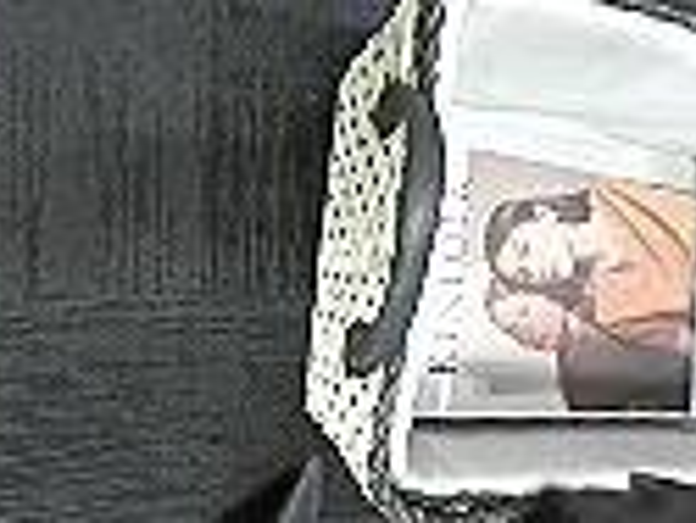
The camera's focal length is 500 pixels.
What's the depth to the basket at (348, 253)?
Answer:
32.9 cm
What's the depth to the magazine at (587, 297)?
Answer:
33.7 cm
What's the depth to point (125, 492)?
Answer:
35.0 cm
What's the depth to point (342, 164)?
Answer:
36.0 cm
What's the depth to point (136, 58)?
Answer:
35.8 cm
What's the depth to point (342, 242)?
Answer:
34.1 cm
